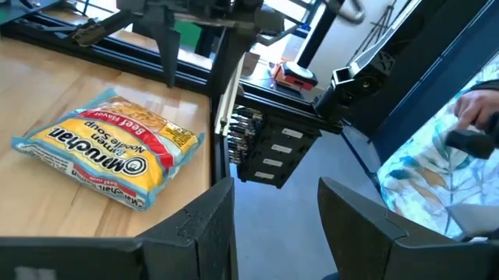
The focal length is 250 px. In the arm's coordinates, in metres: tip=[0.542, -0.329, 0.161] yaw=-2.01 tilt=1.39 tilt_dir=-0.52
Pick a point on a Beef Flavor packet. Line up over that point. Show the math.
Beef Flavor packet: pixel (111, 144)
Spot straight below the gripper: below the picture
Error right in the picture ≈ -0.109 m
Error up in the picture ≈ 0.115 m
Picture right, in the arm's axes = (cos(yaw), sin(yaw)) = (cos(-2.01), sin(-2.01)) = (-0.425, -0.905)
Picture up, in the arm's axes = (-sin(yaw), cos(yaw)) = (0.905, -0.425)
Move = error right × picture right + error up × picture up = -0.109 × (-0.425, -0.905) + 0.115 × (0.905, -0.425) = (0.150, 0.050) m
New position = tip + move = (0.542, -0.329) + (0.150, 0.050) = (0.692, -0.279) m
Length of the move = √(0.150² + 0.050²) = 0.158 m
Lined up before moving (within 0.02 m)? 0.158 ≥ 0.02, so no
